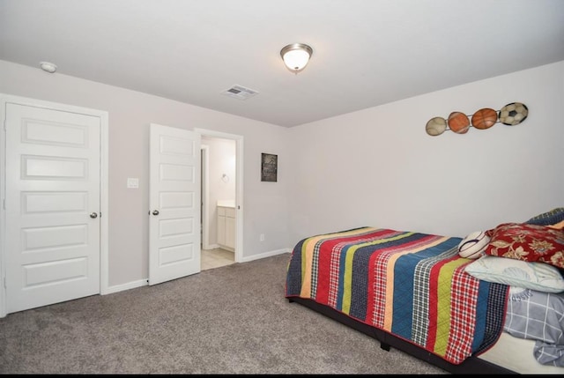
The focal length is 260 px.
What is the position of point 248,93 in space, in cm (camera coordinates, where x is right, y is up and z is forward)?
(-42, 118, 322)

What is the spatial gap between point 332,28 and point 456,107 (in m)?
1.99

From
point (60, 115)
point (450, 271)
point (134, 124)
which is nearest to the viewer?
point (450, 271)

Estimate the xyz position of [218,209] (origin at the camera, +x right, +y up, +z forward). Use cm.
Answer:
(-128, -41, 522)

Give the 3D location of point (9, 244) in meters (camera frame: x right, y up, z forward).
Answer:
(-2.58, -0.53, 2.46)

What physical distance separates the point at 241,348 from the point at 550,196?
3115mm

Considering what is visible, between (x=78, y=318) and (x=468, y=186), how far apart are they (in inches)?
165

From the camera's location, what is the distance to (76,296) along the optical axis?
2.80 metres

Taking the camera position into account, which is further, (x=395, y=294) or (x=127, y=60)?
(x=127, y=60)

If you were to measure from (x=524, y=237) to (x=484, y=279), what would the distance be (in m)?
0.39

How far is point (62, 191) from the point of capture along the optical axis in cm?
271

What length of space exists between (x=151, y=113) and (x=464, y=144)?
149 inches

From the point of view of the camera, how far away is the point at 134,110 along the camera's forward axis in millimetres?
3174

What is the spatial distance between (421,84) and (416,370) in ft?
9.03

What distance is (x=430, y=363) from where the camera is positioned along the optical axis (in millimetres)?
1821

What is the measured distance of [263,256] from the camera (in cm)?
458

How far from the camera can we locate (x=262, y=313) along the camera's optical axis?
8.38ft

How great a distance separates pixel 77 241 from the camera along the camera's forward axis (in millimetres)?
2807

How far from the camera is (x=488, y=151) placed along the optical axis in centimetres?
280

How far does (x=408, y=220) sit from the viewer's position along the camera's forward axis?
342 cm

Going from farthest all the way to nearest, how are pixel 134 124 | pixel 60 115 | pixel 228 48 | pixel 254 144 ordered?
1. pixel 254 144
2. pixel 134 124
3. pixel 60 115
4. pixel 228 48

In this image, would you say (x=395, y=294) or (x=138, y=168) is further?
(x=138, y=168)

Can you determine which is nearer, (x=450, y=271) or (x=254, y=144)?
(x=450, y=271)
